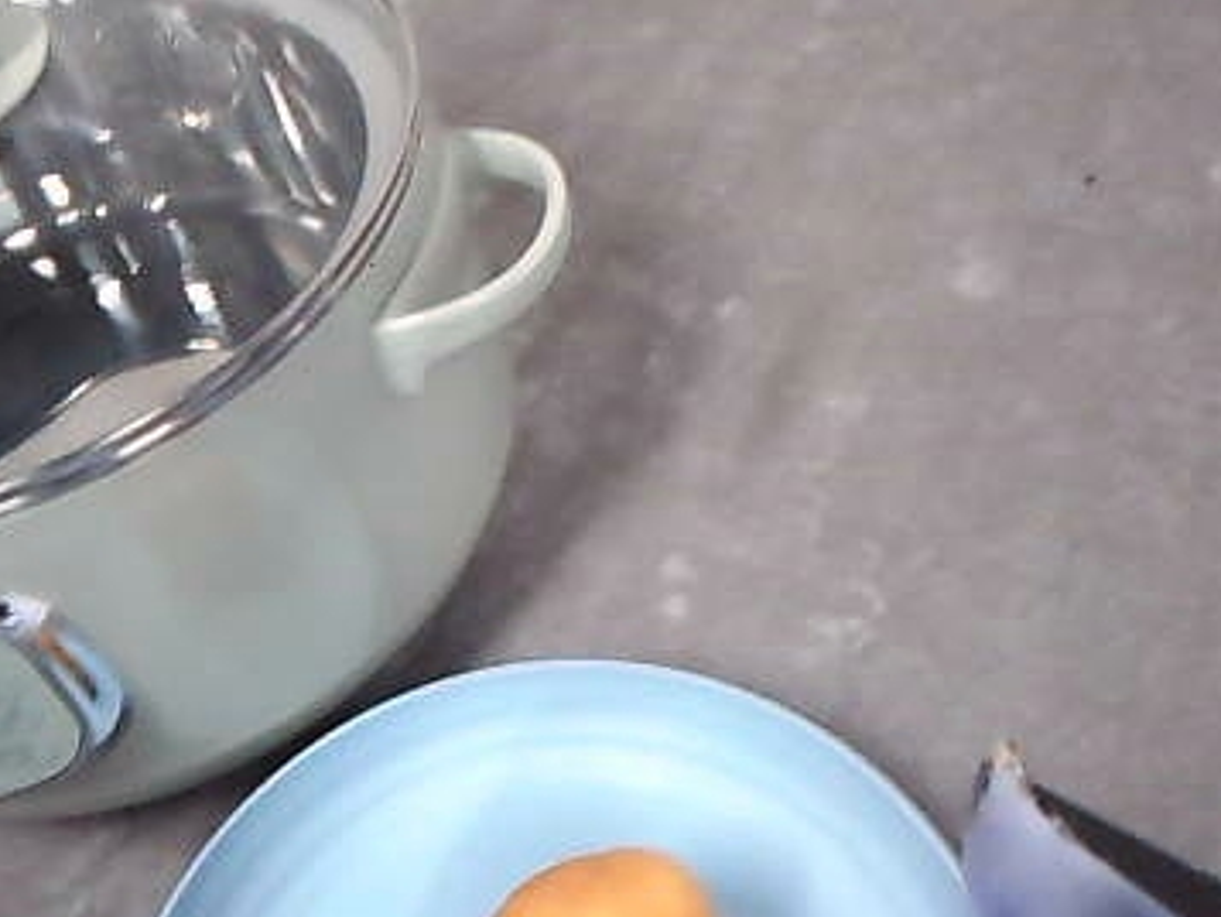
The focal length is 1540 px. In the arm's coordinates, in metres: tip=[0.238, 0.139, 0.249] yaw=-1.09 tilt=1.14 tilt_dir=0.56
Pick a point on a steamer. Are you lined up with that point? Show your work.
Steamer: pixel (323, 514)
Spot straight below the gripper: below the picture
Gap right in the picture ≈ -0.054 m
Gap up in the picture ≈ 0.176 m
Picture right, in the arm's axes = (cos(yaw), sin(yaw)) = (cos(-1.09), sin(-1.09)) = (0.462, -0.887)
Picture up, in the arm's axes = (-sin(yaw), cos(yaw)) = (0.887, 0.462)
Move = gap right × picture right + gap up × picture up = -0.054 × (0.462, -0.887) + 0.176 × (0.887, 0.462) = (0.131, 0.129) m
Target = tip + move = (0.238, 0.139) + (0.131, 0.129) = (0.369, 0.268) m
Distance to move = √(0.131² + 0.129²) = 0.184 m
Lined up (within 0.02 m)? 0.184 ≥ 0.02, so no
